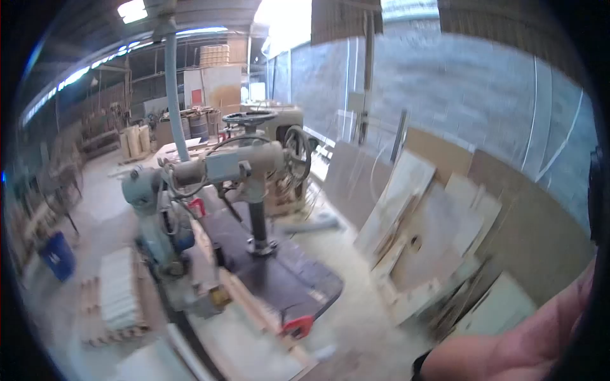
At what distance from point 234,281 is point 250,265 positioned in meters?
0.131

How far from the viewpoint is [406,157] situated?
1490 mm

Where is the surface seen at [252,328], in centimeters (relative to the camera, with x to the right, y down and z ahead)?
(-16.7, 43.3, 51.4)

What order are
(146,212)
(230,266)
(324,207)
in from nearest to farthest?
(146,212)
(230,266)
(324,207)

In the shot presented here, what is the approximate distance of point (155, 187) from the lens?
44.6 cm

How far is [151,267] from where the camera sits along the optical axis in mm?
531

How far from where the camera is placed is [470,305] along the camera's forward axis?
84.1 centimetres

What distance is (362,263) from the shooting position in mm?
1605

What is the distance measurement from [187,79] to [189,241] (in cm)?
469.1

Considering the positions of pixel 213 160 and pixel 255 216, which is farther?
pixel 255 216

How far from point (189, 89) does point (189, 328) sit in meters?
4.897

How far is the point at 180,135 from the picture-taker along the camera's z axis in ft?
4.242

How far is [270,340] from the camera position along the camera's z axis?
0.497 metres

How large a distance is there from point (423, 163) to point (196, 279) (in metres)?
1.627

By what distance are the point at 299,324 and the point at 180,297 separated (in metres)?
0.406

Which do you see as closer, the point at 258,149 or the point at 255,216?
the point at 258,149

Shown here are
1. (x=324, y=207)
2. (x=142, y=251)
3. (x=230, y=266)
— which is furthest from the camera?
(x=324, y=207)

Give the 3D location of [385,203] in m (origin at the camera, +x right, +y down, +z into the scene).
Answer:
(0.705, 0.064, 1.601)

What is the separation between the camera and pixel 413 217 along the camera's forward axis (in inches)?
52.96

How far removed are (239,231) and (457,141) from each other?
2401mm

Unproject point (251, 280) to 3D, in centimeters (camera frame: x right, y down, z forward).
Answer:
(-21.5, 35.2, 73.5)

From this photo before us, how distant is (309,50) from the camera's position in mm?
3854
